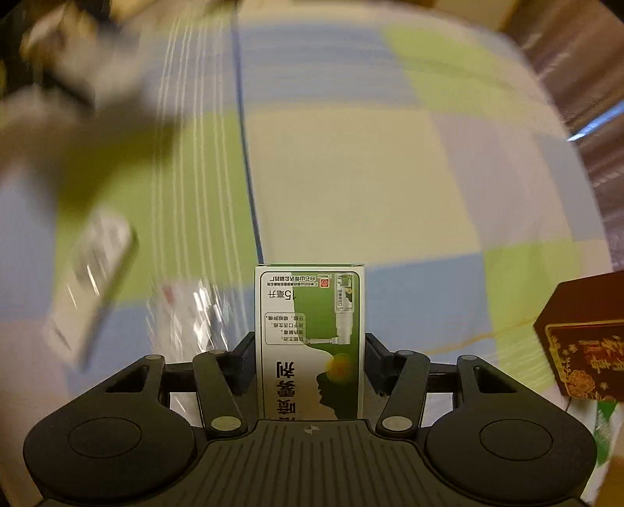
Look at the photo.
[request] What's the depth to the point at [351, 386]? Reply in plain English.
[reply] Maybe 0.115 meters.
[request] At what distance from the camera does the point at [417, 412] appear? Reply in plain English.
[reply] The point at [417, 412] sits about 0.060 meters away.
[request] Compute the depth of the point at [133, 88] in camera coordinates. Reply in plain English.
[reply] Around 0.182 meters.
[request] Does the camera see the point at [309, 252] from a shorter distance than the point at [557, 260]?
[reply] Yes.
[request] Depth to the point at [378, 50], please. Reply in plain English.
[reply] Around 0.221 meters.
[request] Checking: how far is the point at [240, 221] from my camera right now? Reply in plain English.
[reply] Estimated at 0.174 meters.
